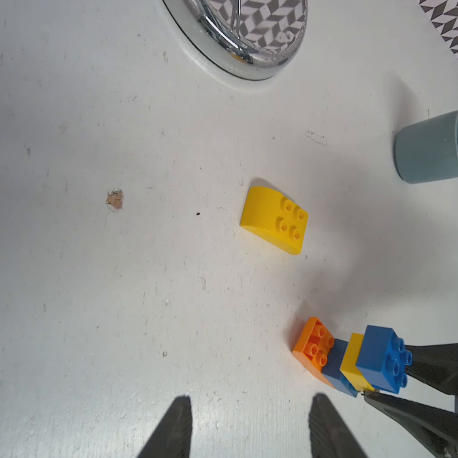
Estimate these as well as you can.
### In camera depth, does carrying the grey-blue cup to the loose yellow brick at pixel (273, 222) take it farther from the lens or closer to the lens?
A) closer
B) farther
A

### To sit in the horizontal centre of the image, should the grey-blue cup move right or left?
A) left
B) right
A

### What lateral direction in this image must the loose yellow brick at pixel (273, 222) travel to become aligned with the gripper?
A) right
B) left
B

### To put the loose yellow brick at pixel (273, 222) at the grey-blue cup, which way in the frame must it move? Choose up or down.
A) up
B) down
A

